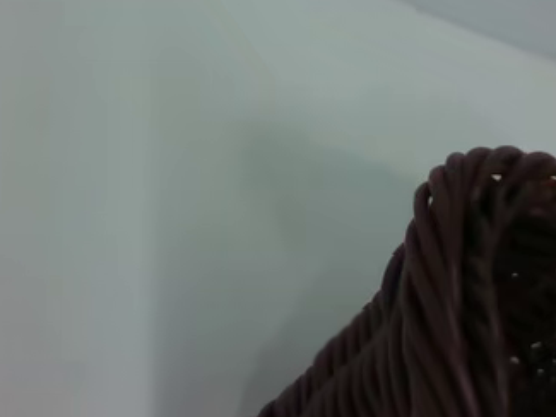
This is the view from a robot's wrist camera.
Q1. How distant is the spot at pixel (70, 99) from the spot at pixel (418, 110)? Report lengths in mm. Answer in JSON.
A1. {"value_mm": 173}

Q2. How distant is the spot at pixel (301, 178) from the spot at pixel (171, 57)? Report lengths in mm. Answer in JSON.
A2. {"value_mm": 74}

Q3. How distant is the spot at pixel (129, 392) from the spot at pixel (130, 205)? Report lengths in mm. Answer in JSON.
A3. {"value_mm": 73}

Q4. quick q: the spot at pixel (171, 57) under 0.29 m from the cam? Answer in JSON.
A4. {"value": false}

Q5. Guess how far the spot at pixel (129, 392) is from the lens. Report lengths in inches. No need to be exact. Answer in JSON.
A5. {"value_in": 14}

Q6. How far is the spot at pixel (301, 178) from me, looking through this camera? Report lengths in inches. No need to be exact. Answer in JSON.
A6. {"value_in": 17}

